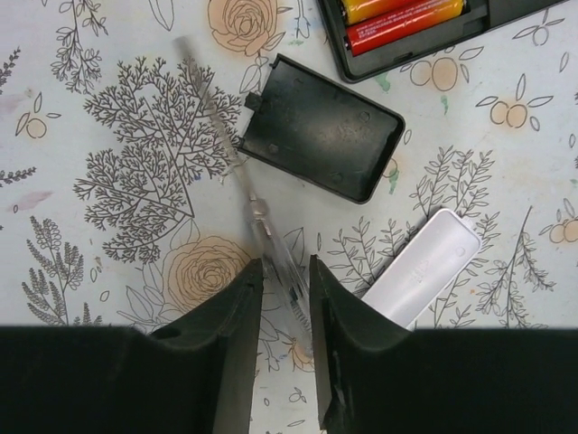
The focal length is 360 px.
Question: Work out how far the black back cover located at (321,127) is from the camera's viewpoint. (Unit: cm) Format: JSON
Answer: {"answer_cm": 14.0}

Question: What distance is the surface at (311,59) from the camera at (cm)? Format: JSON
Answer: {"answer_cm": 13.7}

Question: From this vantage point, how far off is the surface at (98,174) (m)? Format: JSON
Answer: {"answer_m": 0.140}

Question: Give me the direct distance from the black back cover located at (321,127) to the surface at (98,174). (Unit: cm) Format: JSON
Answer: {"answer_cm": 9.0}

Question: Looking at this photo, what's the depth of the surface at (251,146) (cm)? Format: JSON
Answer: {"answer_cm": 14.0}

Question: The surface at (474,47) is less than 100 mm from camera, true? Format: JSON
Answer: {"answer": false}

